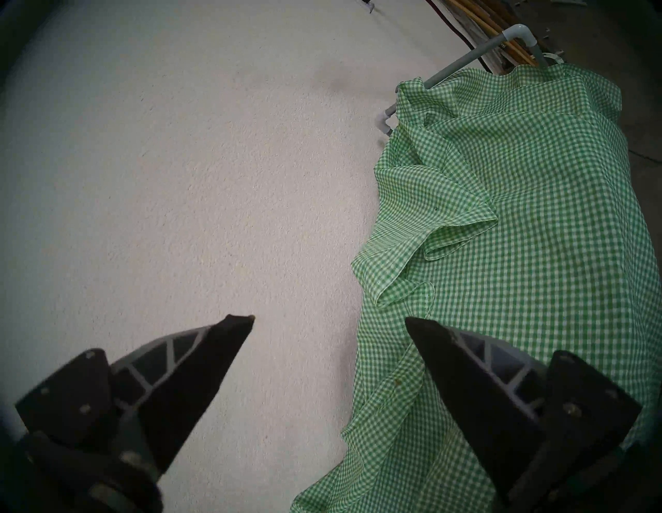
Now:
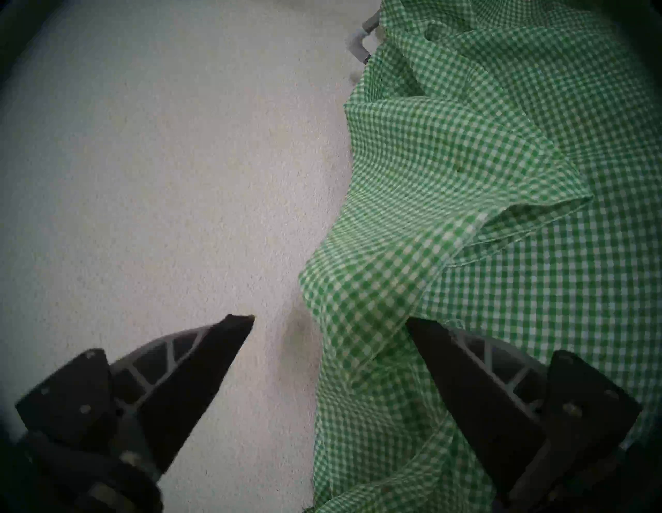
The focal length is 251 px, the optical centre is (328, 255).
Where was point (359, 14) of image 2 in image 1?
[384, 87]
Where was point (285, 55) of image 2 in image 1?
[335, 132]
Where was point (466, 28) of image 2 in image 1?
[450, 116]
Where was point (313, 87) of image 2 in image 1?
[353, 152]
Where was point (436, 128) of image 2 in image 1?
[424, 186]
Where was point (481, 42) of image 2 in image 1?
[456, 127]
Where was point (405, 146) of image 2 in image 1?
[409, 195]
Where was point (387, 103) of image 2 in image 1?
[399, 170]
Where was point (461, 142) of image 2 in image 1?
[437, 194]
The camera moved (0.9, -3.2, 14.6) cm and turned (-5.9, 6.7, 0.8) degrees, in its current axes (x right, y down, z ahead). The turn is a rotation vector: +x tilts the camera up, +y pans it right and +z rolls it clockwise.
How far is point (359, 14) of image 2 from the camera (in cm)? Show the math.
Same point in image 1: (384, 87)
Lens distortion: too large to triangulate
Depth by eye ≈ 35.1 cm
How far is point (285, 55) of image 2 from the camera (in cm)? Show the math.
Same point in image 1: (335, 132)
Lens distortion: too large to triangulate
Depth by eye ≈ 25.4 cm
